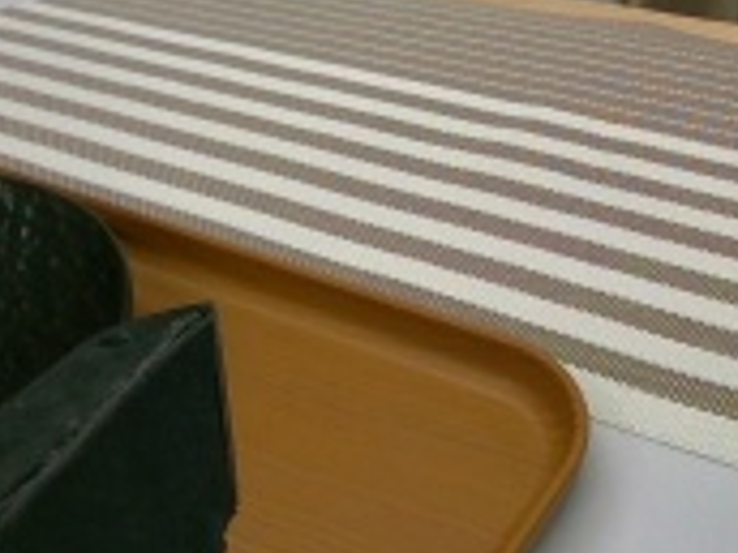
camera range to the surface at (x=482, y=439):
221 millimeters
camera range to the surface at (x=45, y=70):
454 millimeters
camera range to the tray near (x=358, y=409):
236 millimeters
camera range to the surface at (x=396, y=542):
200 millimeters
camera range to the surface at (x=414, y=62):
423 millimeters
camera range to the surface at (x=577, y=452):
198 millimeters
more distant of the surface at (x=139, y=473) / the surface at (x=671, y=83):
the surface at (x=671, y=83)
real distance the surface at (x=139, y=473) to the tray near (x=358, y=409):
154 millimeters
